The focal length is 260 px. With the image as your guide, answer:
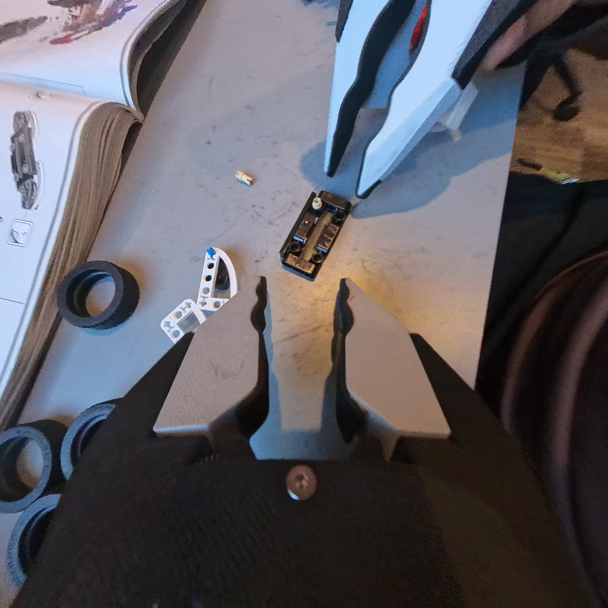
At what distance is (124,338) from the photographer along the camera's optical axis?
0.162 m

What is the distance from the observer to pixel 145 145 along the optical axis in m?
0.193

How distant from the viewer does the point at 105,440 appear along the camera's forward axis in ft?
0.197

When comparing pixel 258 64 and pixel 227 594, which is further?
pixel 258 64

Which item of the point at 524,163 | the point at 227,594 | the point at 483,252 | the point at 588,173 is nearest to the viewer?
the point at 227,594

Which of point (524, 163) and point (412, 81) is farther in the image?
point (524, 163)

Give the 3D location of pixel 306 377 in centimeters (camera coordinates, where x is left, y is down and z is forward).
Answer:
(-0.1, 4.4, 15.2)

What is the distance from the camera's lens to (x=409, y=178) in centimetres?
17.7

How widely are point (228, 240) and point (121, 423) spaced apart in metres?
0.132

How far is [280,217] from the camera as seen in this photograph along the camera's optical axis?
0.576 feet

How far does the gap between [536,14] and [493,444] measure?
19.5 cm

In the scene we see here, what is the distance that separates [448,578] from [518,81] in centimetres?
28.9

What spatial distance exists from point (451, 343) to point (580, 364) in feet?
0.293

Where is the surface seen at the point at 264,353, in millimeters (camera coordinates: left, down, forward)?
(14, 17, 87)

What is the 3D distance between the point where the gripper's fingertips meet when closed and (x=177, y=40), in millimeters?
241

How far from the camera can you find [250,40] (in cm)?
21.1

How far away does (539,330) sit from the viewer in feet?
0.660

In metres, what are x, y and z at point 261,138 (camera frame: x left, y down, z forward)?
(0.032, -0.123, 0.190)

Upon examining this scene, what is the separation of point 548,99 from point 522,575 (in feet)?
5.018

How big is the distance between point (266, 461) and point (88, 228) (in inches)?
7.85

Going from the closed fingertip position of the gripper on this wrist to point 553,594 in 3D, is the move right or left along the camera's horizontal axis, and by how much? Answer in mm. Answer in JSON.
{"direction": "right", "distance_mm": 39}

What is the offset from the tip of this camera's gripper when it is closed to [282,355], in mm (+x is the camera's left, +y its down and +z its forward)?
(13, 46, 3)

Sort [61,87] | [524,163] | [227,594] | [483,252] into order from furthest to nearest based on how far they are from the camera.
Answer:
[524,163], [61,87], [483,252], [227,594]

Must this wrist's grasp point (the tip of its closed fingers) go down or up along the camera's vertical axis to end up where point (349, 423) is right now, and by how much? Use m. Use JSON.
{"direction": "down", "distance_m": 0.050}

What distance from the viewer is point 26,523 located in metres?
0.121

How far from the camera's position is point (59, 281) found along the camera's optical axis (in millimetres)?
161
